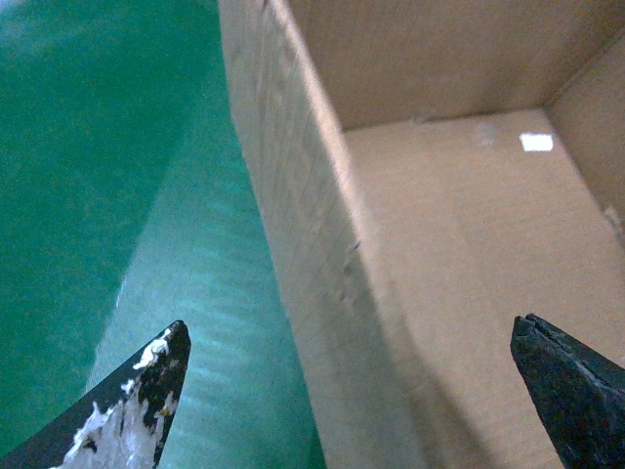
In terms of distance to the camera, between the belt at (x=97, y=177) and point (x=554, y=360) the larger belongs to the belt at (x=97, y=177).
The distance from the camera to point (x=115, y=115) comes out to 33 centimeters.
distance from point (x=48, y=215) to the belt at (x=97, y=177) is roughly 5 centimeters
From the look of it, point (x=424, y=124) is 37 centimeters from the camera.
Point (x=86, y=340) is at a depth of 25 centimeters.
Point (x=48, y=215) sits 27 centimeters from the camera.
Point (x=48, y=259) appears at a camera distance of 26 centimeters.
